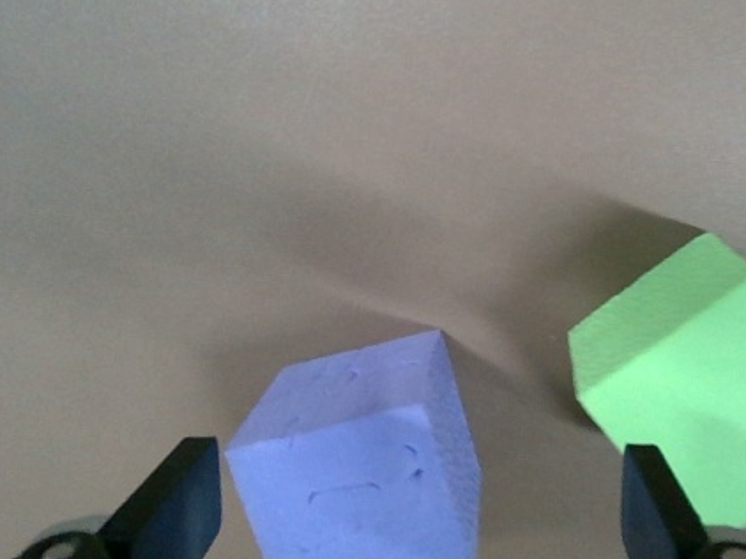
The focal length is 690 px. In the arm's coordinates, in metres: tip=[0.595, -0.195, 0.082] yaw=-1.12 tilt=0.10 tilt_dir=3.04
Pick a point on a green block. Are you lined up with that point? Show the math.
Green block: at (697, 365)
Where the gripper would land: (434, 416)
Error right in the picture ≈ 0.072 m
Error up in the picture ≈ 0.017 m
Picture right, in the arm's axes = (cos(yaw), sin(yaw)) = (cos(-1.12), sin(-1.12)) = (0.436, -0.900)
Picture up, in the arm's axes = (-sin(yaw), cos(yaw)) = (0.900, 0.436)
Move = error right × picture right + error up × picture up = 0.072 × (0.436, -0.900) + 0.017 × (0.900, 0.436) = (0.047, -0.057) m
Goal = tip + move = (0.595, -0.195) + (0.047, -0.057) = (0.642, -0.252) m
Distance to move = √(0.047² + (-0.057)²) = 0.074 m
Lined up (within 0.02 m)? 0.074 ≥ 0.02, so no
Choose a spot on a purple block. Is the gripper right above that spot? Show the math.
Purple block: at (350, 459)
Where the gripper would land: (434, 416)
Error right in the picture ≈ -0.024 m
Error up in the picture ≈ -0.011 m
Picture right, in the arm's axes = (cos(yaw), sin(yaw)) = (cos(-1.12), sin(-1.12)) = (0.436, -0.900)
Picture up, in the arm's axes = (-sin(yaw), cos(yaw)) = (0.900, 0.436)
Move = error right × picture right + error up × picture up = -0.024 × (0.436, -0.900) + (-0.011) × (0.900, 0.436) = (-0.020, 0.017) m
Goal = tip + move = (0.595, -0.195) + (-0.020, 0.017) = (0.575, -0.178) m
Distance to move = √((-0.020)² + 0.017²) = 0.026 m
Lined up (within 0.02 m)? 0.026 ≥ 0.02, so no
